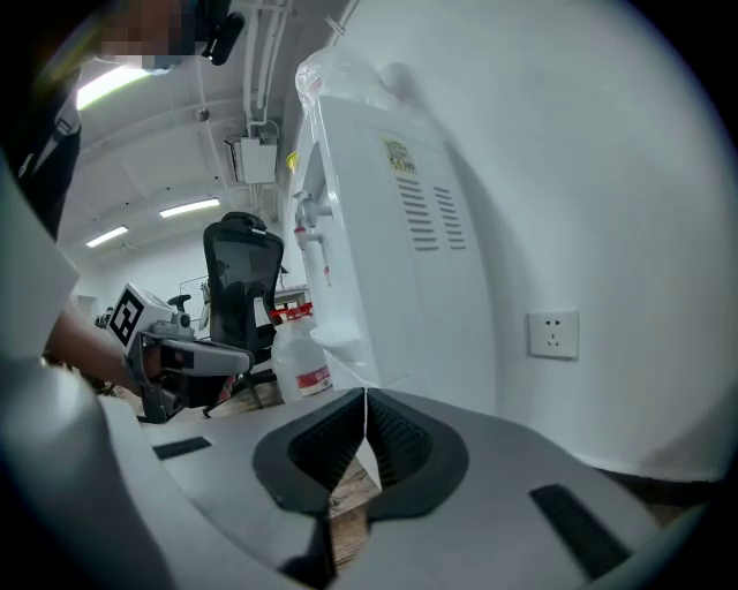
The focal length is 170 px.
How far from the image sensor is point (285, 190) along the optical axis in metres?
2.516

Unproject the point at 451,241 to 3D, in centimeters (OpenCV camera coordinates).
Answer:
(13.7, -9.8, 26.9)

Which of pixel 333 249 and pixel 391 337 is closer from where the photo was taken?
pixel 391 337

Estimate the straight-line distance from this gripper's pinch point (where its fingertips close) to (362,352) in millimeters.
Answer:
97

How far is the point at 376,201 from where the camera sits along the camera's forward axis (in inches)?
7.96

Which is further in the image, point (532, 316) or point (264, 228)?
point (264, 228)

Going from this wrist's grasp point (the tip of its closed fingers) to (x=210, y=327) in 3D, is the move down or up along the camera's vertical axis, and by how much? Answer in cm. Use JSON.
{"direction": "down", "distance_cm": 7.6}

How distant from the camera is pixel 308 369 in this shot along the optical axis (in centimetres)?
64.4

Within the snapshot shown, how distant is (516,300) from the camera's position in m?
0.266

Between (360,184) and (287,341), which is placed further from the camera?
(287,341)

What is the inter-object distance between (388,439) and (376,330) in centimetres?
11.7

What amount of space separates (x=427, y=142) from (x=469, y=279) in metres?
0.290

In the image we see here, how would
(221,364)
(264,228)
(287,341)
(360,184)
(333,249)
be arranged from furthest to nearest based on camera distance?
(264,228)
(287,341)
(333,249)
(360,184)
(221,364)

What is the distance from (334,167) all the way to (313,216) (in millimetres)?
89

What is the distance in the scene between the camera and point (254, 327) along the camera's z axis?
784mm

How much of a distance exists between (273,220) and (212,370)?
4.837m

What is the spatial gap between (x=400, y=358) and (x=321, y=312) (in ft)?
0.882

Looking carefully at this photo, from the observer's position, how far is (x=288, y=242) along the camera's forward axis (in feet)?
10.163

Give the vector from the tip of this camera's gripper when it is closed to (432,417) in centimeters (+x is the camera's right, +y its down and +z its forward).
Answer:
(3.5, -0.1, -4.1)

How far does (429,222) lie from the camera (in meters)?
0.246

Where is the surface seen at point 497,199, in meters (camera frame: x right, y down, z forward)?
(0.235, -0.184, 0.253)

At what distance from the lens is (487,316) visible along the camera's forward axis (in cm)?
30.8

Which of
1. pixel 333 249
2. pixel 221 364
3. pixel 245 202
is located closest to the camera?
pixel 221 364

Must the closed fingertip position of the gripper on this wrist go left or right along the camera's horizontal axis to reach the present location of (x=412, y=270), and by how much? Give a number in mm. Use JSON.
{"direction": "right", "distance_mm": 62}

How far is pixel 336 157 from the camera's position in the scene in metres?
0.180

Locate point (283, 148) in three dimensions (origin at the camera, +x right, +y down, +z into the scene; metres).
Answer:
(-1.323, -2.321, 2.000)

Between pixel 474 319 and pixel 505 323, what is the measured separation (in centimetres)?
7.9
